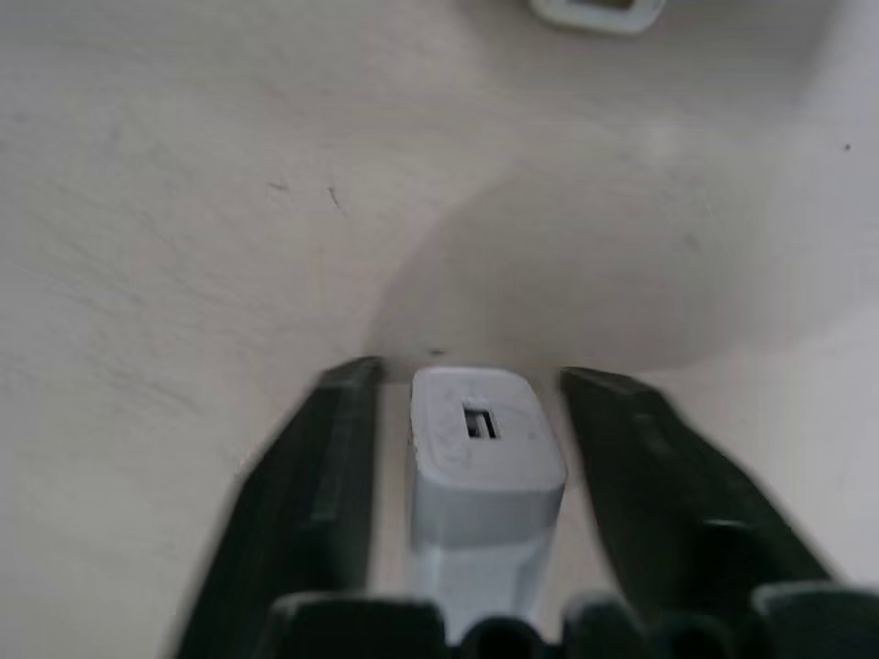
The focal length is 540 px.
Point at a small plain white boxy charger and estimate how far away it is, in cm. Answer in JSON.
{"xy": [489, 472], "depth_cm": 8.5}
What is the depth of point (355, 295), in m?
0.101
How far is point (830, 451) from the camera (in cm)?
11.8
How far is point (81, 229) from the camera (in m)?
0.096
